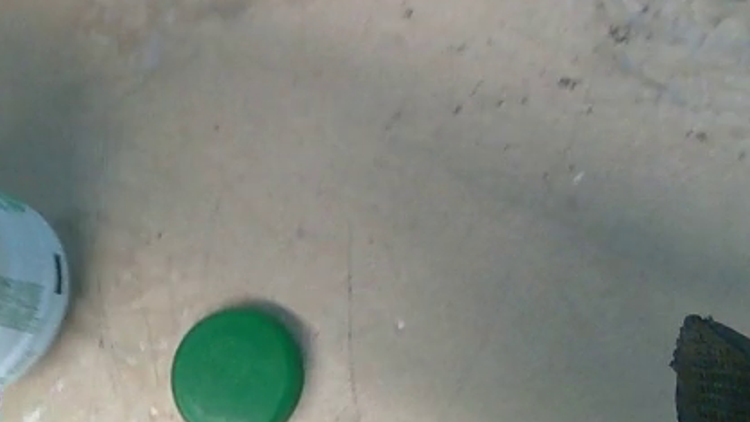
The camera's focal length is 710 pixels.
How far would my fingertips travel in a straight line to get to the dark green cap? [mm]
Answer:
Straight-line range from the fingertips to the dark green cap: 130 mm.
